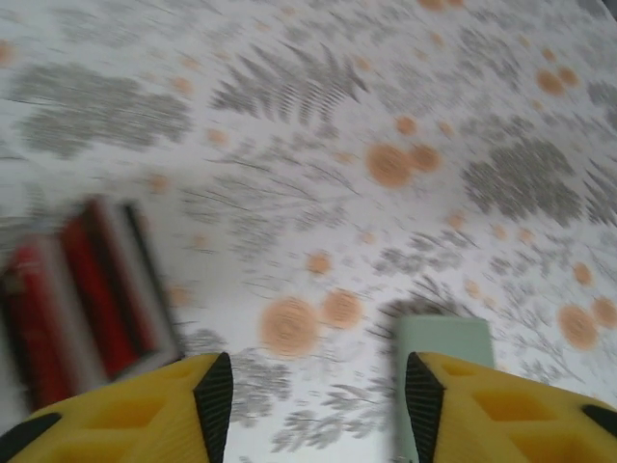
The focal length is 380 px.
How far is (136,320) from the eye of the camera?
179 mm

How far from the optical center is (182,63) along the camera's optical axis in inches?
12.95

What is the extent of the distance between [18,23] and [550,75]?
0.567 metres

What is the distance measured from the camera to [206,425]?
0.074 m

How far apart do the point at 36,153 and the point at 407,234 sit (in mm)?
290

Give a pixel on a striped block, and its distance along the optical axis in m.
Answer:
(82,294), 0.185 m

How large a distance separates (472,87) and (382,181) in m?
0.188

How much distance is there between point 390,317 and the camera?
28.8cm

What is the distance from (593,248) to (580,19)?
0.387 m

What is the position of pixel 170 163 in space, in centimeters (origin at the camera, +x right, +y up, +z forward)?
(-11.0, 5.3, 28.9)

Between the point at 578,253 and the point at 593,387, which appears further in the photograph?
the point at 578,253

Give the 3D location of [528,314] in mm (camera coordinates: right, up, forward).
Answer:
(188, -72, 322)

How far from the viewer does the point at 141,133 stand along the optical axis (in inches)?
11.53

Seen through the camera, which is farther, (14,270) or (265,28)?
(265,28)

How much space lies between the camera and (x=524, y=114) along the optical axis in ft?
1.402

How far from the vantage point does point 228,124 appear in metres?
0.317

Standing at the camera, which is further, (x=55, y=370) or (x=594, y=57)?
(x=594, y=57)

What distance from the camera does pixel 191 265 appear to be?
264 mm
